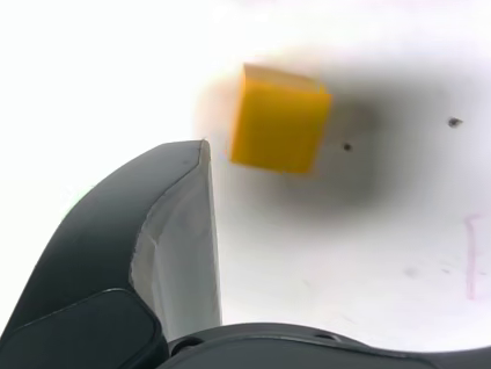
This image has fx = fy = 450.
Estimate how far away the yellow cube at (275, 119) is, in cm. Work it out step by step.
True size ≈ 4.2 cm
Endpoints: (235, 112), (325, 129)
Apparent size = √((325 − 235)² + (129 − 112)²) = 92 px
Distance = focal length × true size / apparent size = 450 × 4.2 / 92 = 20.5 cm
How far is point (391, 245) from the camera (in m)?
0.277
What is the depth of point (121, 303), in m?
0.073
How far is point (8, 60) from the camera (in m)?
0.241
